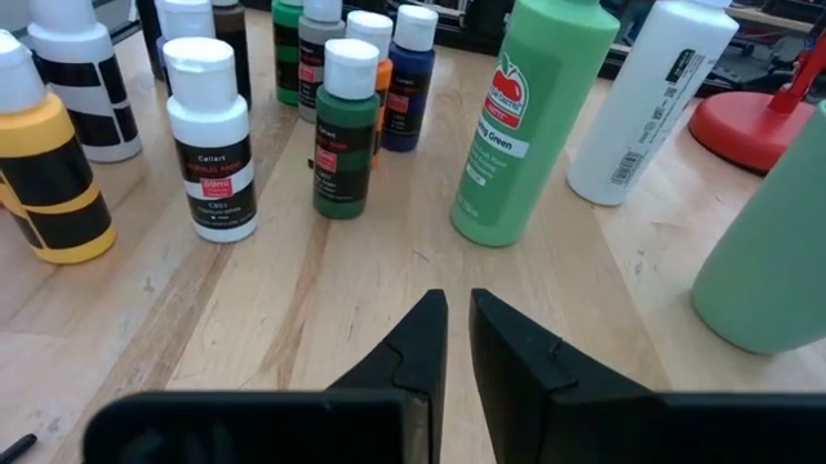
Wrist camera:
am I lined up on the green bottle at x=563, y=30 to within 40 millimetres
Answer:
No.
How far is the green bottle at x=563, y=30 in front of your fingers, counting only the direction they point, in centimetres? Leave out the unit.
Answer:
10.3
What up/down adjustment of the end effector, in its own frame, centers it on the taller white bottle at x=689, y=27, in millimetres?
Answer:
up: 83
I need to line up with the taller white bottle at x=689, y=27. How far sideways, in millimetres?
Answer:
right: 146
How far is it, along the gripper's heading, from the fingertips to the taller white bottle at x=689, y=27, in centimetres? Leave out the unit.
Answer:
16.9
